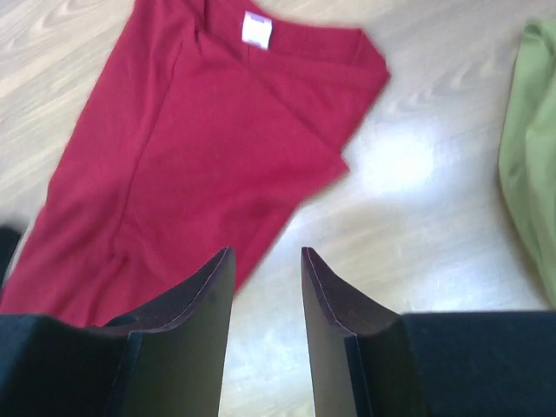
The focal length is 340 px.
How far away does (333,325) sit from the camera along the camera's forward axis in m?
0.067

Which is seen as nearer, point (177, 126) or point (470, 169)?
point (470, 169)

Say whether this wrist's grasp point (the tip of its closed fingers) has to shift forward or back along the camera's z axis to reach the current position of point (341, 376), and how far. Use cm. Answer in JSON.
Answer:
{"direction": "back", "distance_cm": 9.3}

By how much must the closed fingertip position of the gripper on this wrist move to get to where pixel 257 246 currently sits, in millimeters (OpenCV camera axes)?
(-14, 12, 151)

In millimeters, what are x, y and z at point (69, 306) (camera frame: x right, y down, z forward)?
(-218, 99, 349)

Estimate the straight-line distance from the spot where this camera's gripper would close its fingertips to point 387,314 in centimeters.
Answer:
7.9

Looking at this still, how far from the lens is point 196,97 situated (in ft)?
1.013

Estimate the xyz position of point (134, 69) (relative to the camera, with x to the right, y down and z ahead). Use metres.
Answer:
(-0.139, -0.133, 0.321)

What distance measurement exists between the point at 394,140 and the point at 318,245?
10.6cm

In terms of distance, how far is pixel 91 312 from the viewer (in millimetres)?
344

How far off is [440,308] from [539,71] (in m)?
0.184

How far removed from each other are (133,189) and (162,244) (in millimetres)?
59

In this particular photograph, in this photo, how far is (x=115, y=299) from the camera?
0.335 metres

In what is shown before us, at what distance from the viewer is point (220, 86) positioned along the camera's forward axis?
0.992 feet

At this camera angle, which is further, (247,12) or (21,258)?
(21,258)

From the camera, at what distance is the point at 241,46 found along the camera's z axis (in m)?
0.300

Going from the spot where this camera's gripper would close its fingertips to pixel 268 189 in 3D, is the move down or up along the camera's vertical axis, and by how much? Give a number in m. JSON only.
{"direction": "up", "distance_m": 0.037}

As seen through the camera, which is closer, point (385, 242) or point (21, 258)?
point (385, 242)

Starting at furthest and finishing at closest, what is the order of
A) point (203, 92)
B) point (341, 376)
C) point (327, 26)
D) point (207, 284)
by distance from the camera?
point (203, 92) → point (327, 26) → point (207, 284) → point (341, 376)

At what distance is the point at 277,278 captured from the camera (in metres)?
0.300

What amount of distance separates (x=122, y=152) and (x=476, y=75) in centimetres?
30.9

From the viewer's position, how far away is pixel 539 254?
0.220 m

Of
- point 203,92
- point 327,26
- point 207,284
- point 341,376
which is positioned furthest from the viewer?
point 203,92

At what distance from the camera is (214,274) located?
11.0 centimetres

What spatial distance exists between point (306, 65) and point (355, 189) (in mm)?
111

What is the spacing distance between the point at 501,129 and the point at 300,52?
0.168 m

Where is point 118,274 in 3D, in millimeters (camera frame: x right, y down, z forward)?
(-159, 64, 333)
